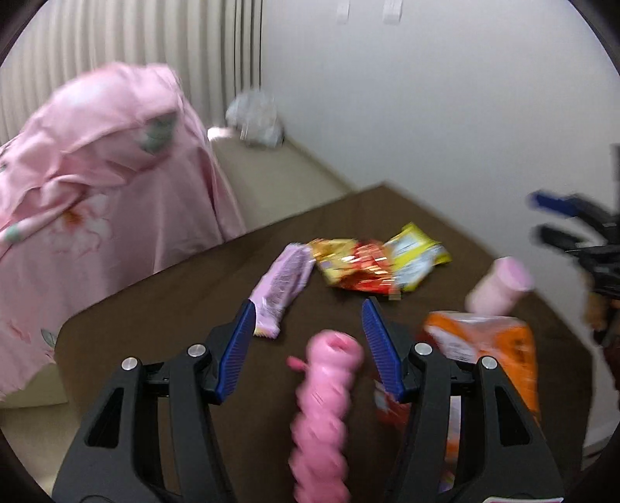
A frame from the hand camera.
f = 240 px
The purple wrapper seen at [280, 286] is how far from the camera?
20.7 cm
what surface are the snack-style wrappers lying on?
They're on a dark brown tabletop with rounded corners.
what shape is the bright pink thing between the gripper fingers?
It's a long, bumpy column of rounded segments with a rounded top.
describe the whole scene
Several colorful packets, a small pale pink object and a bumpy bright pink object are in view at a dark table, with black blue-tipped gripper fingers in the foreground. Pink floral fabric is draped on the left, and a crumpled translucent bag sits on a beige surface behind. Another dark device with blue parts is partly visible at the right edge.
